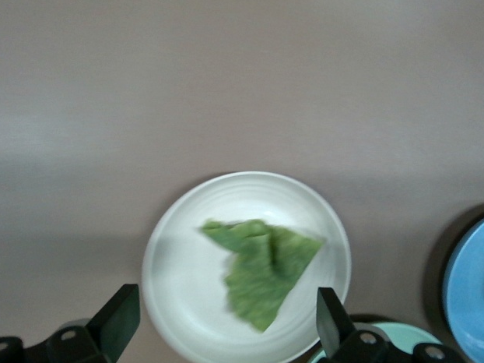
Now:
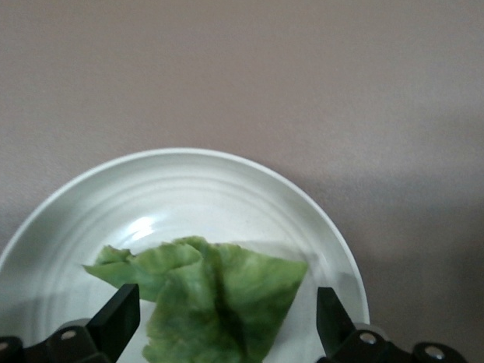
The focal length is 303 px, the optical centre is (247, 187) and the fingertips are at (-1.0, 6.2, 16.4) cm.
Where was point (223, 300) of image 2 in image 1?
[275, 255]
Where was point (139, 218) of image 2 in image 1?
[230, 204]
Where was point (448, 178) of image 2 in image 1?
[412, 194]
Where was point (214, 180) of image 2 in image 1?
[275, 189]
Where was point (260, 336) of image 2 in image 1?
[291, 277]
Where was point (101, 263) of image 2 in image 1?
[208, 227]
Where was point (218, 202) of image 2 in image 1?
[276, 201]
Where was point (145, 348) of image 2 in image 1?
[227, 277]
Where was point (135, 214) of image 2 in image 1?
[228, 202]
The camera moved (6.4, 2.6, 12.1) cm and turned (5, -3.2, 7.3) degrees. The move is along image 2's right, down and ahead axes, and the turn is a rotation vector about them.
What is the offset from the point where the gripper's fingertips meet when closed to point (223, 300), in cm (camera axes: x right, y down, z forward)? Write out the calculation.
Same point in image 1: (275, 255)
Lens distortion: small
Corrected for the turn = (275, 255) rotated by (-5, 3.2, -7.3) degrees = (303, 279)
Shift in x = 303 - 223 = 80 px
Pixels from centre = 303 - 247 = 56 px
Depth = (focal length * move right - pixels from centre * move ahead) / shift = (303 * 6.4 - 56 * 12.1) / 80 = (1939.2 - 677.6) / 80 = 1261.6 / 80 = 15.8 cm
Right of the camera = (x - centre x) * depth / focal length = (223 - 247) * 15.8 / 303 = -1.3 cm
Down from the camera = (y - centre y) * depth / focal length = (300 - 187) * 15.8 / 303 = 5.9 cm
Offset = (right, down, depth) - fingertips = (-1.3, 5.9, 15.8) - (-1.0, 6.2, 16.4) = (-0.3, -0.3, -0.6) cm
Between the fingers? yes
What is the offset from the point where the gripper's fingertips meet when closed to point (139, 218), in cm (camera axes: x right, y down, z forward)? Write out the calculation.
Same point in image 1: (230, 204)
Lens distortion: small
Corrected for the turn = (230, 204) rotated by (-5, 3.2, -7.3) degrees = (251, 232)
Shift in x = 251 - 139 = 112 px
Pixels from centre = 251 - 247 = 4 px
Depth = (focal length * move right - pixels from centre * move ahead) / shift = (303 * 6.4 - 4 * 12.1) / 112 = (1939.2 - 48.4) / 112 = 1890.8 / 112 = 16.9 cm
Right of the camera = (x - centre x) * depth / focal length = (139 - 247) * 16.9 / 303 = -6.0 cm
Down from the camera = (y - centre y) * depth / focal length = (218 - 187) * 16.9 / 303 = 1.7 cm
Offset = (right, down, depth) - fingertips = (-6.0, 1.7, 16.9) - (-1.0, 6.2, 16.4) = (-5.0, -4.5, 0.5) cm
Between the fingers? no
